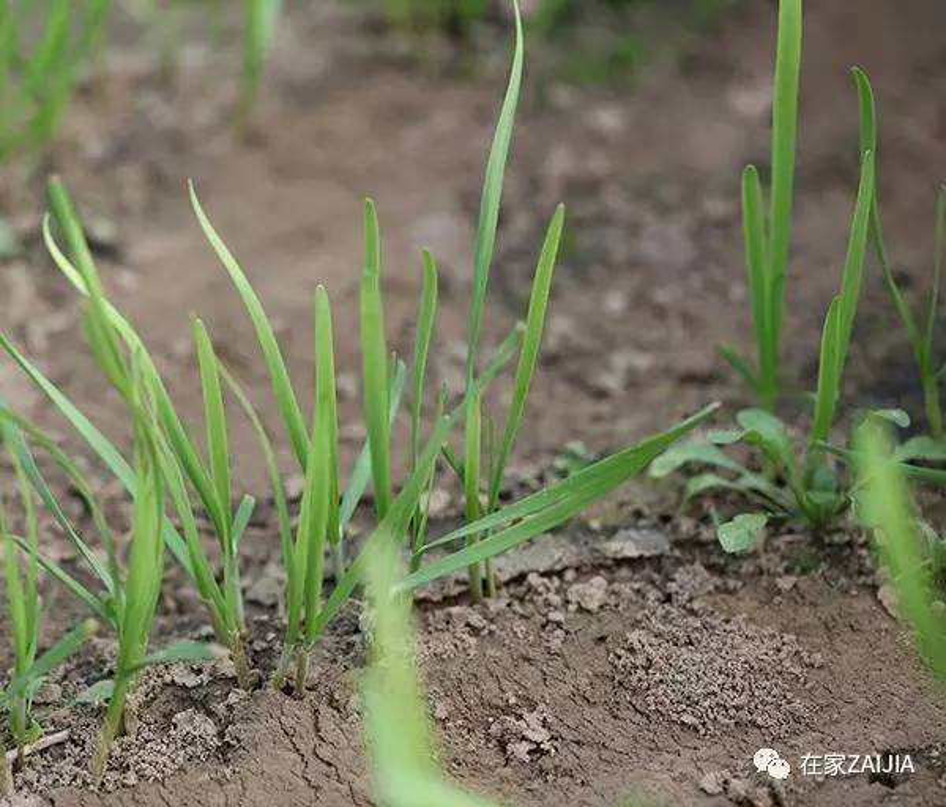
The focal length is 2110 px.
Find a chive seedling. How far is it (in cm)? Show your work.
Pixel: (166, 438)
Edge pixels: (52, 183), (246, 684)
Size in pixels = √((246 - 52)² + (684 - 183)²) = 537 px
Actual size ≈ 14.2 cm
Depth = focal length · actual size / size in pixels = 2110 · 14.2 / 537 = 55.8 cm
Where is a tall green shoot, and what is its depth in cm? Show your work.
Pixel: (901, 304)
Edge pixels: (863, 71), (942, 437)
Size in pixels = √((942 - 863)² + (437 - 71)²) = 374 px
Actual size ≈ 11.0 cm
Depth = focal length · actual size / size in pixels = 2110 · 11.0 / 374 = 62.1 cm
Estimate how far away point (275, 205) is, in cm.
81.4
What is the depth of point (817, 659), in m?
0.58
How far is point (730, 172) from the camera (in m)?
0.82
